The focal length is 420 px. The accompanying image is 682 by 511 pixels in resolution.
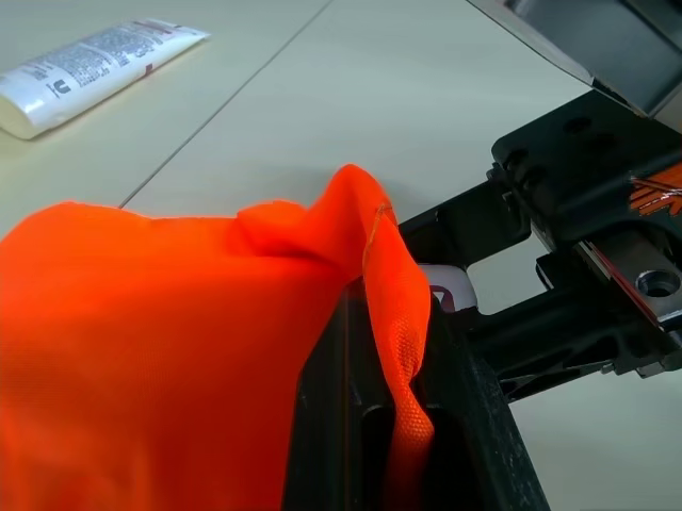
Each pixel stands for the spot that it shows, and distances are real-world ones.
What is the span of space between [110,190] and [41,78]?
0.086 meters

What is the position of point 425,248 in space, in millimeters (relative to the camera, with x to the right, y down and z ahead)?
(26, -3, 128)

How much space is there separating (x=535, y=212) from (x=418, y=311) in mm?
55

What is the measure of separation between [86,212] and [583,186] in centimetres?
17.8

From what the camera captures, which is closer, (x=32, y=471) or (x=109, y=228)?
(x=32, y=471)

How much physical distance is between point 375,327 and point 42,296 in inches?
5.51

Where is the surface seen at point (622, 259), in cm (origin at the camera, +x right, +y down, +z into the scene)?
(5.6, 0.0, 8.3)

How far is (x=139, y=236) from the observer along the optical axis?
0.166m

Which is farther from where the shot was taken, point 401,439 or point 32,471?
point 32,471

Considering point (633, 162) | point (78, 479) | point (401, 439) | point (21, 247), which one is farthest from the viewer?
point (21, 247)

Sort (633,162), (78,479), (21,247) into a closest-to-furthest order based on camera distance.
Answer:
(633,162) → (78,479) → (21,247)

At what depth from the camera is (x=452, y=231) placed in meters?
0.128

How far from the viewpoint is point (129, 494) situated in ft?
0.385

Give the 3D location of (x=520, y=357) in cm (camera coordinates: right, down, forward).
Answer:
(3.8, 2.1, 8.7)

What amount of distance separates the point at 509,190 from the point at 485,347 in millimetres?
52

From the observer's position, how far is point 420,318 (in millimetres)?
65

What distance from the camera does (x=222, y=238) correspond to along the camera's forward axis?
6.58 inches

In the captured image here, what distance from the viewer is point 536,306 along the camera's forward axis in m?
0.092

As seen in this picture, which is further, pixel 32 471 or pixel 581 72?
pixel 32 471

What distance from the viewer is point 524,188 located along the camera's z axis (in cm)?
10.8

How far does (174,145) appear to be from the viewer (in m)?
0.244

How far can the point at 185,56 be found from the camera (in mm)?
310

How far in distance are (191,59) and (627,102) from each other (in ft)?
1.014
